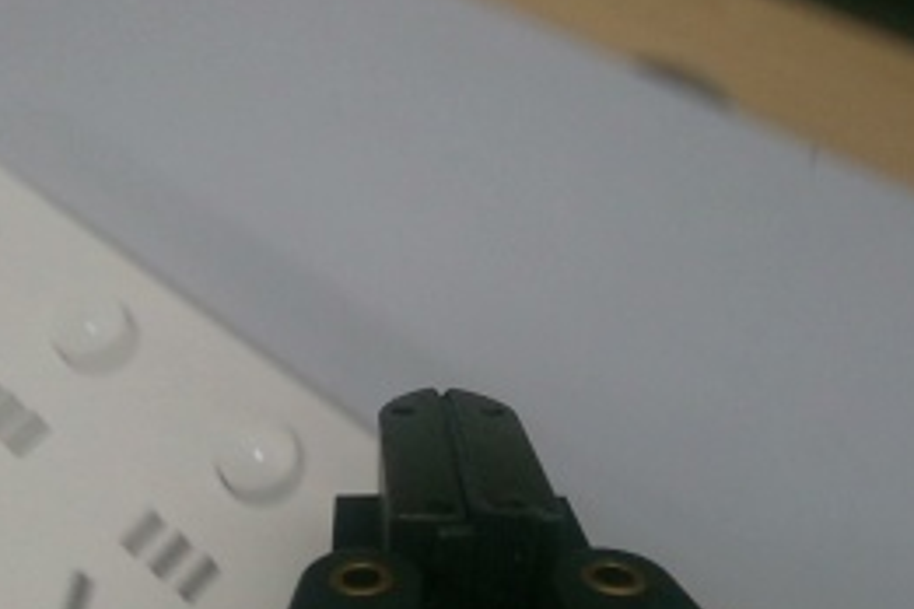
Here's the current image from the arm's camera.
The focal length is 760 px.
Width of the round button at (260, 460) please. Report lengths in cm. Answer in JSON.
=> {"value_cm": 1.4}
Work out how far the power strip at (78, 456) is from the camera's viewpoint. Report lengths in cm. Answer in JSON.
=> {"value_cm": 13.1}
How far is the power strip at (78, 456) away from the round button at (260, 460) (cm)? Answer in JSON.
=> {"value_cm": 3.1}
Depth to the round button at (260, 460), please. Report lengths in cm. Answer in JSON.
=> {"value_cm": 13.2}
